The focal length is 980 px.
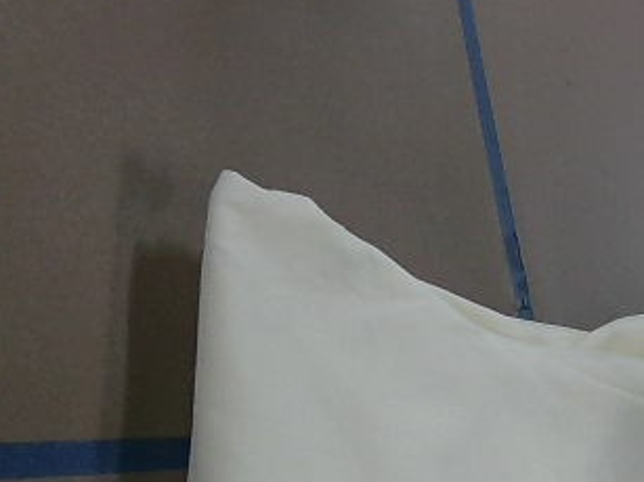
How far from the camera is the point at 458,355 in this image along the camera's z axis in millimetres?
361

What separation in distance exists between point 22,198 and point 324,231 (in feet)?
0.327

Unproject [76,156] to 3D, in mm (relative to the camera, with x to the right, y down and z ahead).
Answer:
(-75, -25, 313)

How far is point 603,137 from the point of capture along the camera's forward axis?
515 mm

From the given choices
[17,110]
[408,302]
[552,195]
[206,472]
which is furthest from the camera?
[552,195]

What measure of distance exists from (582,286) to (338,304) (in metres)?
0.169

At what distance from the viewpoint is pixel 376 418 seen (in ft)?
1.081

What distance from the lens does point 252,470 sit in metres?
0.293

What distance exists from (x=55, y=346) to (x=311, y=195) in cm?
12.0

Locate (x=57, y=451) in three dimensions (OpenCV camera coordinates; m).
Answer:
(-0.073, 0.059, 0.275)

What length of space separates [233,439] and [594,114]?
1.019 ft

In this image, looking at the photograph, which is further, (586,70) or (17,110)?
(586,70)

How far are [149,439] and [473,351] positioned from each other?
0.132 meters

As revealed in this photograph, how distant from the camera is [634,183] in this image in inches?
20.48

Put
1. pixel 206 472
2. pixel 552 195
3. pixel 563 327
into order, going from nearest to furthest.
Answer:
pixel 206 472
pixel 563 327
pixel 552 195

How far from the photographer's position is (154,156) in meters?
0.331

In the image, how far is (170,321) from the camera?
31.3cm

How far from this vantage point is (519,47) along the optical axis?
492 mm

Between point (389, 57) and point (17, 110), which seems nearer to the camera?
point (17, 110)

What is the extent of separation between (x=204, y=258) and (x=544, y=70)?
256 mm

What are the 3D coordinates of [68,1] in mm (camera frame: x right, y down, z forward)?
(-81, -76, 332)

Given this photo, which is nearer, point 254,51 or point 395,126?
point 254,51

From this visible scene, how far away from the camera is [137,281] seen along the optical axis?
1.019 feet
